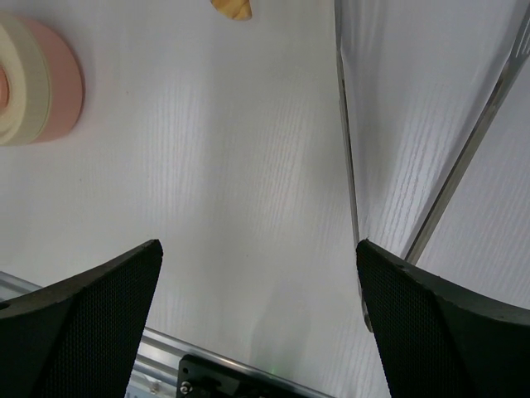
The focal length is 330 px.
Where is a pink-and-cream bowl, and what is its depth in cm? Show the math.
Pixel: (41, 80)
Opposite edges: (41, 24), (41, 141)
Span in the image = 141 - 24 = 117 px
Physical span ≈ 10.2 cm
Depth = focal length · physical span / span in the image = 330 · 10.2 / 117 = 28.8 cm
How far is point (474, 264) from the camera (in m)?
0.249
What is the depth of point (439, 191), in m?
0.244
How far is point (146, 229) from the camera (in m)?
0.337
